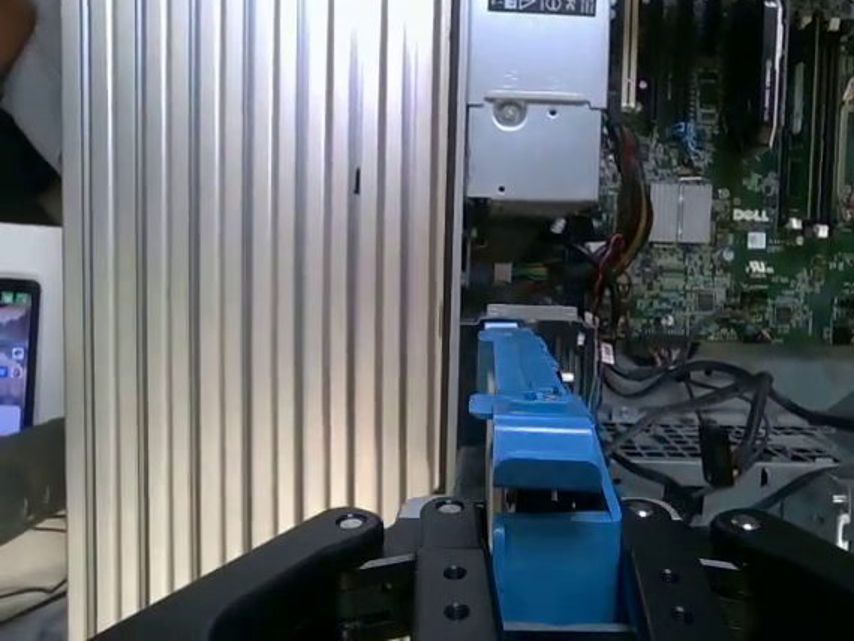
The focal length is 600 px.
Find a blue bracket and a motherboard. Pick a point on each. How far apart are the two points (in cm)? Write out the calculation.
Blue bracket: at (555, 557), depth ≈ 9.9 cm
Motherboard: at (784, 153), depth ≈ 43.0 cm
Difference in the image plane ≈ 25.5 cm
Depth difference = 43.0 - 9.9 = 33.1 cm
Straight-line distance = √(difference in the image plane² + depth difference²) = √(25.5² + 33.1²) = 41.8 cm
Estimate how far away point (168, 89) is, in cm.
45.8
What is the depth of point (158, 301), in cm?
46.9
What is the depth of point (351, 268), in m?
0.461
